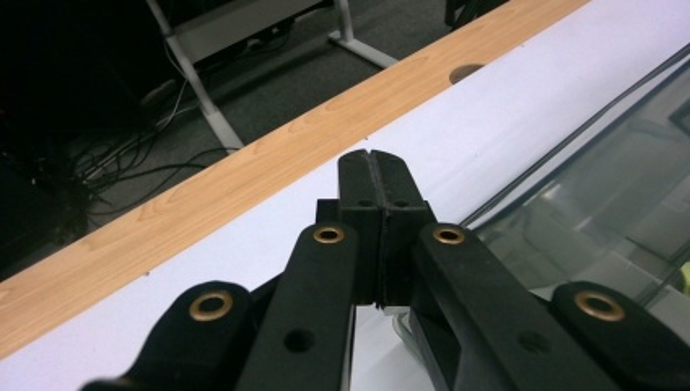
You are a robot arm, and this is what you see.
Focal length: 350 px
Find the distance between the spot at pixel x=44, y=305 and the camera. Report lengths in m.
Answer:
0.275
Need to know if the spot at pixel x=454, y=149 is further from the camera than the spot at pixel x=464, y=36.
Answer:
No
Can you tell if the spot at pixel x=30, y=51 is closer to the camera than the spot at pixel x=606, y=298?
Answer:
No
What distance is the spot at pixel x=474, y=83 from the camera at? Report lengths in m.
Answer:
0.331
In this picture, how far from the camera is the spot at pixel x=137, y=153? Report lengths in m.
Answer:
1.497
